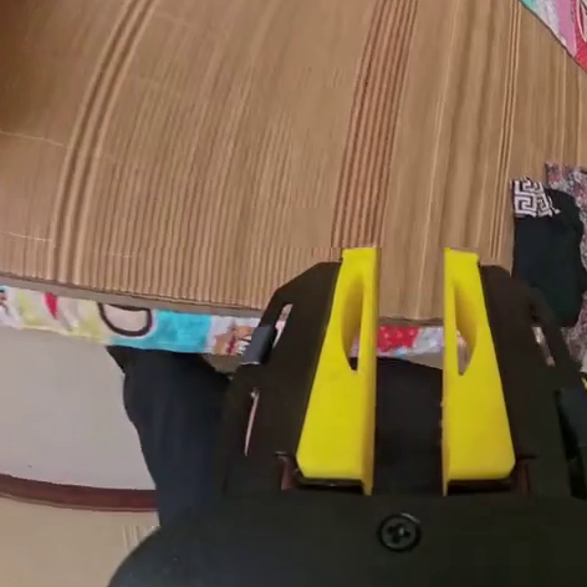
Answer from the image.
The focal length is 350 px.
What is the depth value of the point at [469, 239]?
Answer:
56.2 centimetres
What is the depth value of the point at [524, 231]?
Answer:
60.3 centimetres
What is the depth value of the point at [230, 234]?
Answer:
41.7 centimetres
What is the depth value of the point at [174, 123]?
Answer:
37.4 centimetres
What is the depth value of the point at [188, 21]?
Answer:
35.1 centimetres
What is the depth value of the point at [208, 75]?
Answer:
37.6 centimetres
